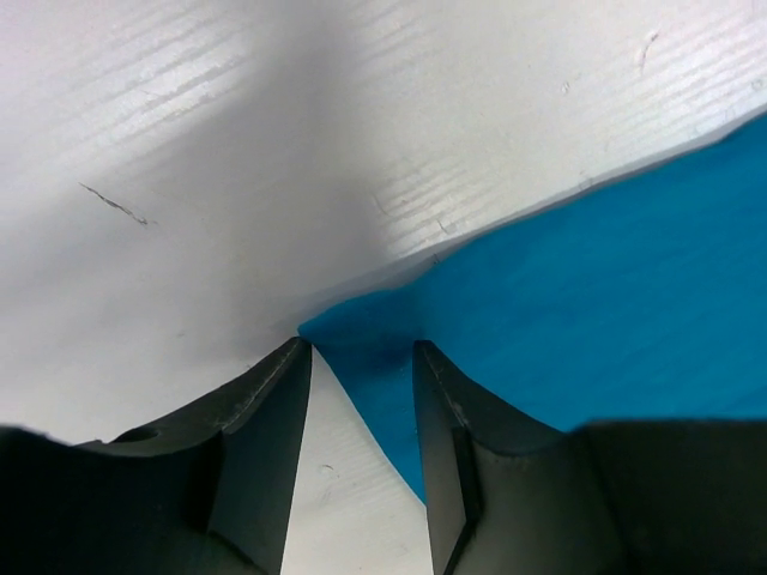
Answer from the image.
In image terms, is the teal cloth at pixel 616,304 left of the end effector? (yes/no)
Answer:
No.
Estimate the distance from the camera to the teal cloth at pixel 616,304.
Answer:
Depth: 6.5 inches.
